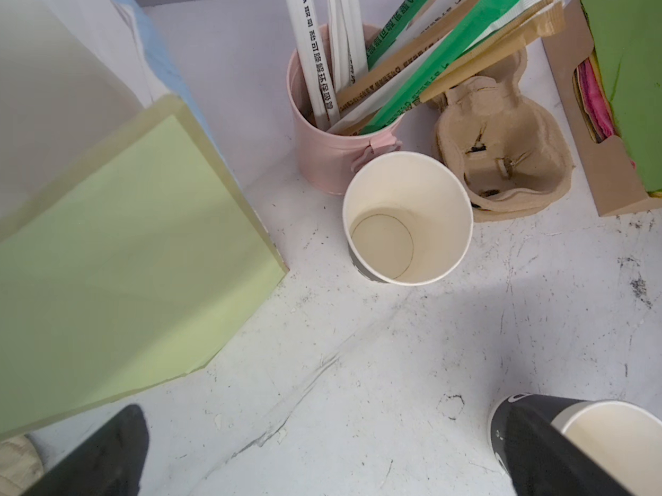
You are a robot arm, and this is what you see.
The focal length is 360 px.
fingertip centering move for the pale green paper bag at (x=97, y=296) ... 3 inches left; 1 inch up.
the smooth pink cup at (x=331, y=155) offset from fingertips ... 0 inches right; 0 inches up; 8 inches forward.
